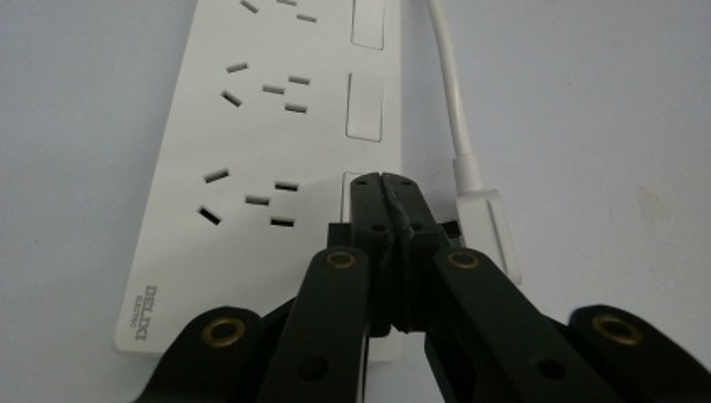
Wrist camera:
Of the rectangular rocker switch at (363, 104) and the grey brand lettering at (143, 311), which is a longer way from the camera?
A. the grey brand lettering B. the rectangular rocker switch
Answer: B.
